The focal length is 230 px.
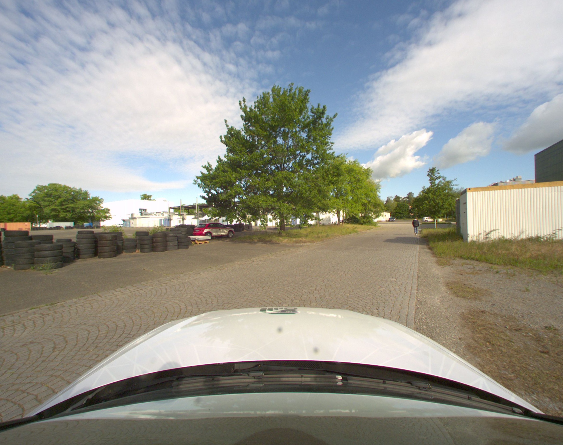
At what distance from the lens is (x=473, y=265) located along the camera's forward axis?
7091mm

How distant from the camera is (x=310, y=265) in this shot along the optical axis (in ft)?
26.0

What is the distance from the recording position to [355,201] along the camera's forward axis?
31642 mm

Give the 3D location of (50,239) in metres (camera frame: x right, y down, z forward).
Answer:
(-9.40, 0.66, 9.14)

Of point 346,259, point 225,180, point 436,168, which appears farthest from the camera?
point 436,168

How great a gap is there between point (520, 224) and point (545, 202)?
44.9 inches

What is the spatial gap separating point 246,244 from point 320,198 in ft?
19.4

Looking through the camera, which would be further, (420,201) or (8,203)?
(8,203)

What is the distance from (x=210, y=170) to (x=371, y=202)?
107ft

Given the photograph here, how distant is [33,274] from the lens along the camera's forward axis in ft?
21.8

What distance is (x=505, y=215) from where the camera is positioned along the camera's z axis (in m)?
10.4

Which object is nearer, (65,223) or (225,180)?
(225,180)

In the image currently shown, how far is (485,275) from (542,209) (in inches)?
276

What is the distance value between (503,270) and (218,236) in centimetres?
1853

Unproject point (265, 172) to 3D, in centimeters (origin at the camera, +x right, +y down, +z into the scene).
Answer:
(-122, -372, 1728)

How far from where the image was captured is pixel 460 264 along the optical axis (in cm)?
741

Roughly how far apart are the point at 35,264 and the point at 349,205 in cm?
2896

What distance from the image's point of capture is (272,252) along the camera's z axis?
37.8ft

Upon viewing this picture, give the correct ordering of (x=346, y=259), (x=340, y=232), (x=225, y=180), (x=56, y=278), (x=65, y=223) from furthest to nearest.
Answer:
1. (x=65, y=223)
2. (x=340, y=232)
3. (x=225, y=180)
4. (x=346, y=259)
5. (x=56, y=278)

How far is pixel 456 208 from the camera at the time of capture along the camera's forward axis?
15.1 metres

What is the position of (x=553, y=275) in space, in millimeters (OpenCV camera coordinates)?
(6440, 1228, 5685)

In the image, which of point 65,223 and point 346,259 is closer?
point 346,259

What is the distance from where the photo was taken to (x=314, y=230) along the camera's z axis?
930 inches
